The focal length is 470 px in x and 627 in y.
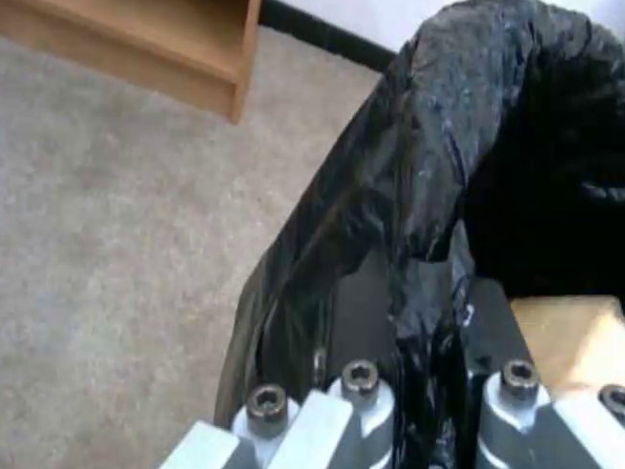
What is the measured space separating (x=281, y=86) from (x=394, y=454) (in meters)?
0.888

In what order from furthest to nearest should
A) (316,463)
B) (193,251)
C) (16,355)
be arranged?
(193,251), (16,355), (316,463)

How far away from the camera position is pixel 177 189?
27.06 inches

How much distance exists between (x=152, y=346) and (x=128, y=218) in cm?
15.6

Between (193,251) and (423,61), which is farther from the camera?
(193,251)

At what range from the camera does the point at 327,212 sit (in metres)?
0.129

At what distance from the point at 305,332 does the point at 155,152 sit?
0.652 m

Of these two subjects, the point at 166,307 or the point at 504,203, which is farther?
the point at 166,307

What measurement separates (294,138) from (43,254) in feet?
1.381

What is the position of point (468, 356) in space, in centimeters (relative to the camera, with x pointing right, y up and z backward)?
(3.3, -1.9, -9.3)

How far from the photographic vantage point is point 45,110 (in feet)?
2.303

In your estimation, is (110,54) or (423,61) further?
(110,54)

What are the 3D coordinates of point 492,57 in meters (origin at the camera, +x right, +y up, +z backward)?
(0.058, 0.043, -0.146)

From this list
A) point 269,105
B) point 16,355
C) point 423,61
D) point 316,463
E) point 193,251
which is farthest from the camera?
point 269,105

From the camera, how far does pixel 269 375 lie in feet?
0.380

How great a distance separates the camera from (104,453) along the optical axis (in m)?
0.454

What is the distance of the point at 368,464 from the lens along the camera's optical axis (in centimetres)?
8.5

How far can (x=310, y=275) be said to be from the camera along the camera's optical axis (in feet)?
0.394

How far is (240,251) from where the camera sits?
2.148ft

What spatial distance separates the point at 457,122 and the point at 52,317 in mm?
512

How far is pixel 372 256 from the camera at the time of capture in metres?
0.113

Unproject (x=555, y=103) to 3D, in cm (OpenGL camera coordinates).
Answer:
(10.6, 4.3, -19.4)

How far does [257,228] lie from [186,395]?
23.3 cm
